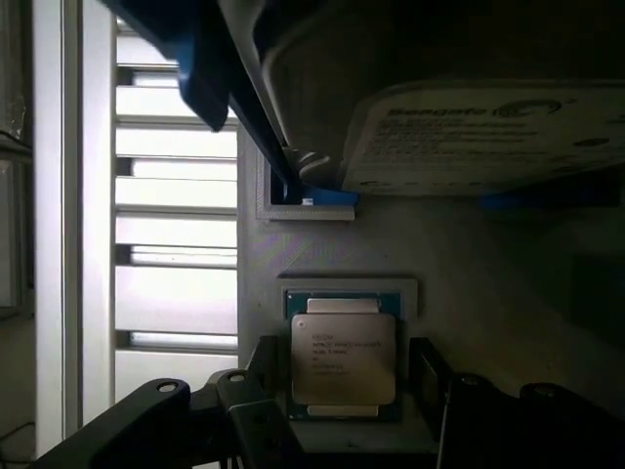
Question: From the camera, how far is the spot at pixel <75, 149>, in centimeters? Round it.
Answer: 18 cm.

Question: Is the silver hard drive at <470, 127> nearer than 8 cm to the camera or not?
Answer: Yes.

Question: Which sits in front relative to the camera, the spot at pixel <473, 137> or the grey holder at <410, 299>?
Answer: The spot at pixel <473, 137>.

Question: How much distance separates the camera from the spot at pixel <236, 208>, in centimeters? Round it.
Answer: 17 cm.

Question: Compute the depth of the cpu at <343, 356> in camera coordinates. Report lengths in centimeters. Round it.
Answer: 15 cm.

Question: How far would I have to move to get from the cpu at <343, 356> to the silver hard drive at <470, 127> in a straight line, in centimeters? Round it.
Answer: 11 cm.

